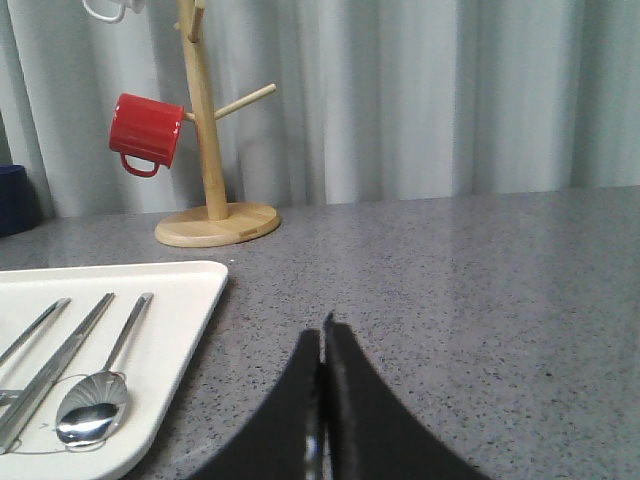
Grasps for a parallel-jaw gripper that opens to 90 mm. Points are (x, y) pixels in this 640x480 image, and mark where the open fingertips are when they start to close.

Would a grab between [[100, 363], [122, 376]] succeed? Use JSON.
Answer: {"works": false, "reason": "slips"}

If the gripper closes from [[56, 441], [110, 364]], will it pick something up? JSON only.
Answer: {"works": false, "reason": "slips"}

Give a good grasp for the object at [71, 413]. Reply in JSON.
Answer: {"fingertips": [[91, 366], [134, 363]]}

